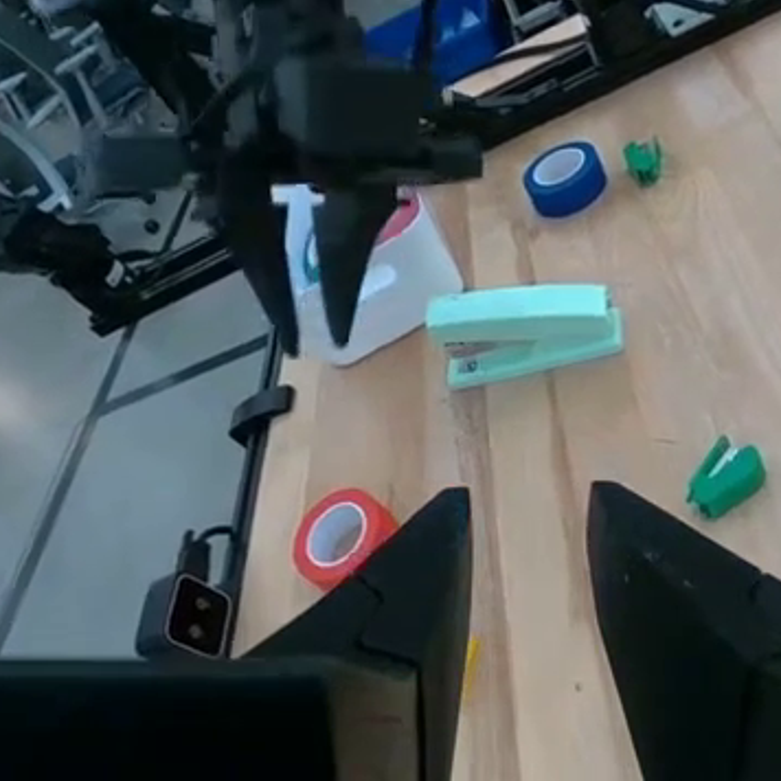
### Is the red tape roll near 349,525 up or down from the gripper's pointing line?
To aim directly at the red tape roll near 349,525, the end effector must shift, in its own frame, down.

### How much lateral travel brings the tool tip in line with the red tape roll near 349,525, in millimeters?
Looks like 78 mm to the left.

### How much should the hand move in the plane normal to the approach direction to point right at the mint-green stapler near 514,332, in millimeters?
You'd move 23 mm to the right and 64 mm down.

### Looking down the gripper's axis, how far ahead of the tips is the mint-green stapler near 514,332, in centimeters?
About 32.4 cm.

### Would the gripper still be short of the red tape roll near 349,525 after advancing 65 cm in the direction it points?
no

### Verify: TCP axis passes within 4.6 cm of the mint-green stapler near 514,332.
no

